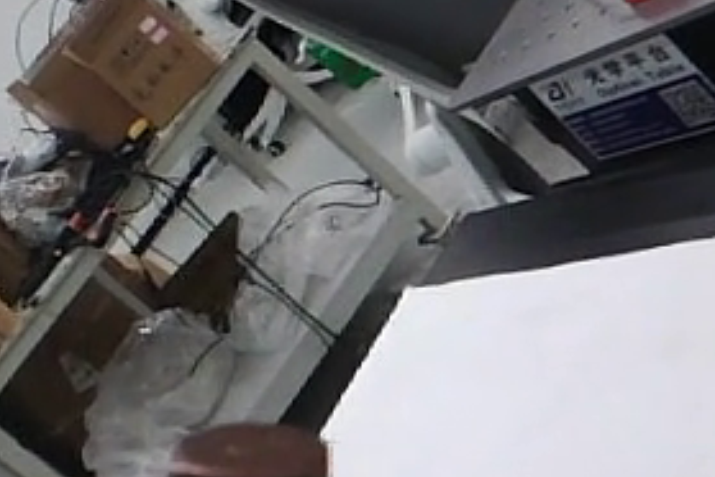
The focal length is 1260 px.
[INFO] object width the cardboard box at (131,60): 0.9 ft
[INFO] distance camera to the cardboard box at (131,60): 8.2 ft
